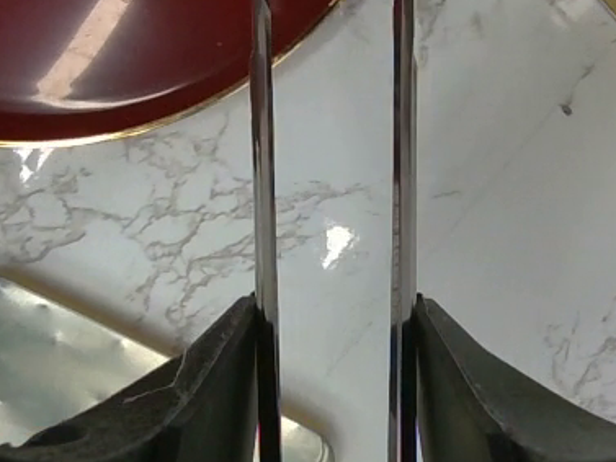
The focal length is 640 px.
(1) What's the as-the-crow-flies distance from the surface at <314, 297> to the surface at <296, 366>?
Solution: 1.3 in
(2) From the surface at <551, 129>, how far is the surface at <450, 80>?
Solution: 2.0 in
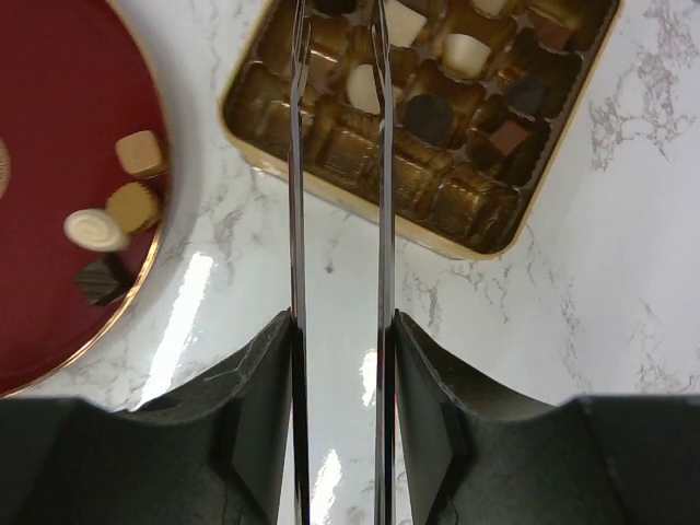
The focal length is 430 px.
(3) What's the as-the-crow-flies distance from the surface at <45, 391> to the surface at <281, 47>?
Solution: 10.6 in
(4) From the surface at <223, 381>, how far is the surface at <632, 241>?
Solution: 12.2 in
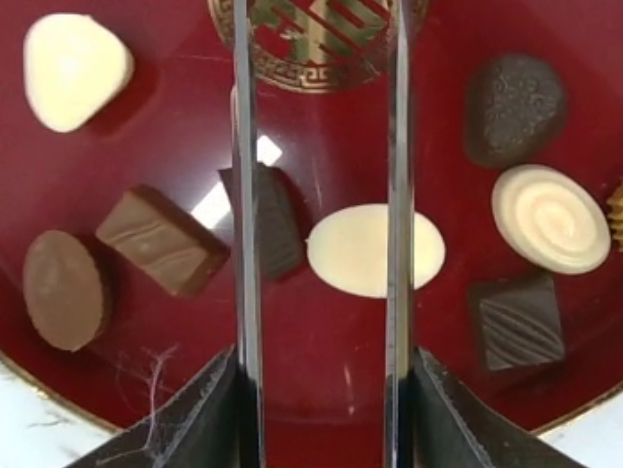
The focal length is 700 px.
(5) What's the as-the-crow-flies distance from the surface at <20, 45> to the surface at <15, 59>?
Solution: 0.2 in
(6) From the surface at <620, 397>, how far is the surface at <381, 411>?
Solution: 3.0 in
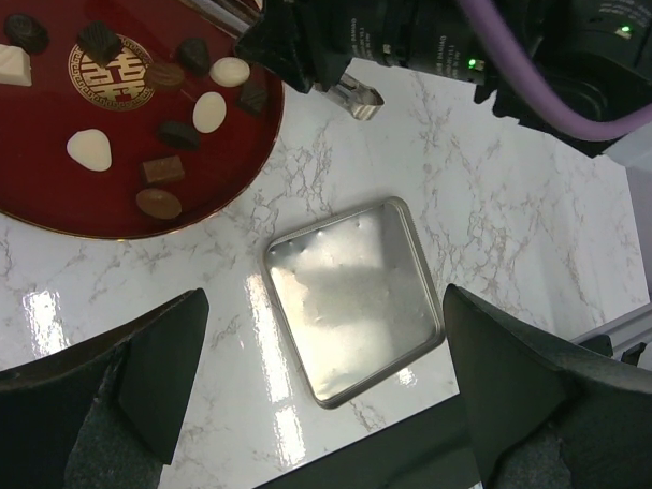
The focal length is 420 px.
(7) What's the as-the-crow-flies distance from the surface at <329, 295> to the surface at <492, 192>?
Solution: 11.1 in
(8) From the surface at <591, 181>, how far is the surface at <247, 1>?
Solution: 23.0 in
